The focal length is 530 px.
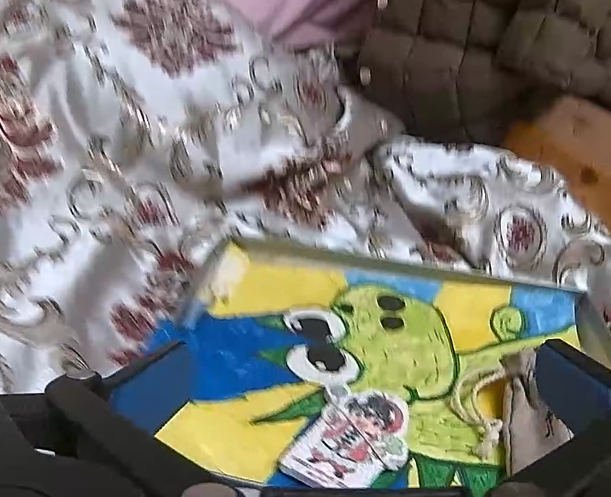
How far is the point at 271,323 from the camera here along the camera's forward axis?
446 mm

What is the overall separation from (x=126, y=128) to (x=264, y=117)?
0.180 metres

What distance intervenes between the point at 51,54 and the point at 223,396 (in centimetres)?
43.1

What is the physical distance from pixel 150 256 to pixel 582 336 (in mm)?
418

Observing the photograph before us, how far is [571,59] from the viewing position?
662 mm

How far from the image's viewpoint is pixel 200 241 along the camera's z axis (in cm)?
54.7

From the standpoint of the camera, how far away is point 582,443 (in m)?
0.069

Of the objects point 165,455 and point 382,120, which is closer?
point 165,455

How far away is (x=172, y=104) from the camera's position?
1.912 ft

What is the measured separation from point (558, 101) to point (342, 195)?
1.250ft

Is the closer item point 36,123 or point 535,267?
point 36,123

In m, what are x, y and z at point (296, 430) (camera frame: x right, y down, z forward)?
(-0.008, 0.125, 0.351)

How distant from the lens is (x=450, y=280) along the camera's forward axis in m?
0.494

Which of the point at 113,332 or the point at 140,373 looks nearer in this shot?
the point at 140,373

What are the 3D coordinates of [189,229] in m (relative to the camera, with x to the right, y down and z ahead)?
(-0.123, -0.019, 0.554)

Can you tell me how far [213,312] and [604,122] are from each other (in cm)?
60.3

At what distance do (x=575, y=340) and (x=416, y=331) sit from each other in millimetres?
157

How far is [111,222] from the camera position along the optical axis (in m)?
0.505

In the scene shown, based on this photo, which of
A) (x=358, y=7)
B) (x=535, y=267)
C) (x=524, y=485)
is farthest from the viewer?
(x=358, y=7)

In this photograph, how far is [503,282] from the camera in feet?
1.600

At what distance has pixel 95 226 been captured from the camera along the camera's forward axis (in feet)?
1.603

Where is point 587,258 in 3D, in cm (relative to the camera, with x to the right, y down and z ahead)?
(32.7, 1.4, 55.8)

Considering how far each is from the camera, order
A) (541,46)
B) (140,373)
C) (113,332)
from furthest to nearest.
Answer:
(541,46) > (113,332) > (140,373)
